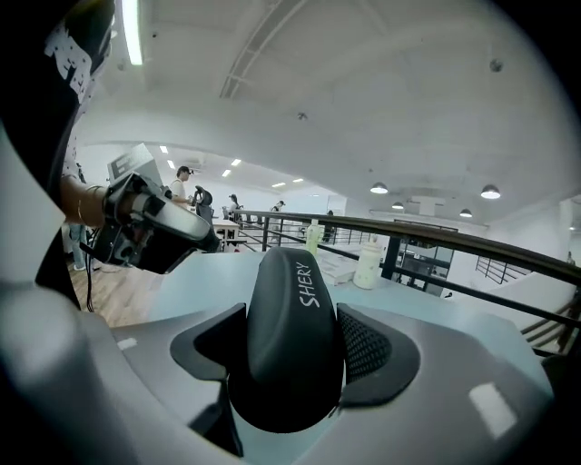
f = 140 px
Say whether the point at (201,206) sits closer to the lens than the point at (392,252) does.
no
How far into the scene is the point at (331,133), counting from the camera? (Unit: feet)
~10.7 feet
How far is the point at (337,178) from where the picture was taken? (Unit: feet)
~14.9 feet
how far is it the point at (306,166) to the point at (201,206)
(Unit: feet)
~11.5 feet
Where along the depth axis is the point at (215,133), counting from the camera? (Unit: feet)
~7.8 feet
distance camera the point at (306,166)
(Unit: feet)
~12.5 feet
Find the depth of the point at (219,147). (Unit: feet)
~8.3 feet
